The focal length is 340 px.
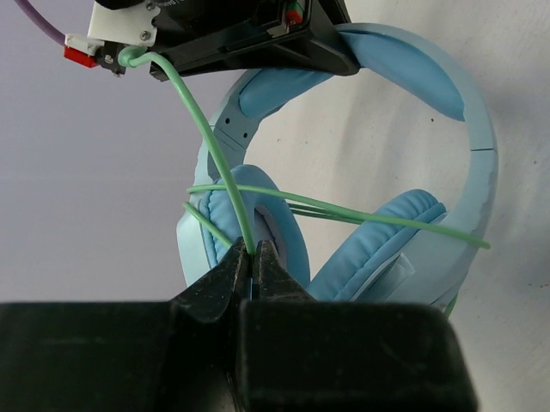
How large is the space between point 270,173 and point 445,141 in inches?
12.35

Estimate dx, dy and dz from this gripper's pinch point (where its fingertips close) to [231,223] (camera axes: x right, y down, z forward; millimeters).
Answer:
(-15, -9, 37)

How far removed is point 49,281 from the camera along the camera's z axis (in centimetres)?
67.4

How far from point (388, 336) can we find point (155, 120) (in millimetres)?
627

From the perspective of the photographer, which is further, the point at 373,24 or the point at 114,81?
the point at 114,81

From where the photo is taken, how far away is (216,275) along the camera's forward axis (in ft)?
0.329

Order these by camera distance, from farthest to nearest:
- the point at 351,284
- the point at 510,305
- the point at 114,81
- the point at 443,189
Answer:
the point at 114,81 → the point at 443,189 → the point at 510,305 → the point at 351,284

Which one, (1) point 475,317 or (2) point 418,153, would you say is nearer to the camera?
(1) point 475,317

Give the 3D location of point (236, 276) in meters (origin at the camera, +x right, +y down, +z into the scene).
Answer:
(-0.009, 0.020, 0.099)

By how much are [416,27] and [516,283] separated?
0.213 m

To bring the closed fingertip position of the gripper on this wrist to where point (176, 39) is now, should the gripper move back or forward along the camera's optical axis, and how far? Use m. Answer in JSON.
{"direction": "forward", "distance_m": 0.035}

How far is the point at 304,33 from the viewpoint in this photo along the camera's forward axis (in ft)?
0.552

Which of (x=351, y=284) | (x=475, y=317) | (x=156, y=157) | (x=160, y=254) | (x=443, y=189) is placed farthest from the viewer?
(x=160, y=254)

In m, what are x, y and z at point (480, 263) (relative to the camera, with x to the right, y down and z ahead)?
(0.150, 0.039, 0.236)

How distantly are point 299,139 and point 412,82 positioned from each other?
10.90 inches

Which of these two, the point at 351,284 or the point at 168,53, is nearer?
the point at 351,284

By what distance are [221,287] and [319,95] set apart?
14.37 inches

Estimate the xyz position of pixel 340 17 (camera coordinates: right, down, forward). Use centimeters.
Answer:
(4.4, -11.8, 20.5)

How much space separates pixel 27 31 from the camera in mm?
468

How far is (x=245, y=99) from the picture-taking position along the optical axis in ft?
0.783

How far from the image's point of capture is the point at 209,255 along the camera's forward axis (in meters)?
0.184

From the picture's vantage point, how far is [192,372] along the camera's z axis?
0.047m

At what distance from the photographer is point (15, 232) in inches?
23.60

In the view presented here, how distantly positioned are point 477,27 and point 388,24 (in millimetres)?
93

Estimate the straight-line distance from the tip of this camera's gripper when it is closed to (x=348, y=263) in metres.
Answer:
0.047

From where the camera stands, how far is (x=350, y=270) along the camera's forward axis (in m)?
0.162

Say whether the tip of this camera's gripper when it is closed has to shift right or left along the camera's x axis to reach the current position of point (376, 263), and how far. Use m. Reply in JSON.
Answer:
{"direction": "right", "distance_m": 0.056}
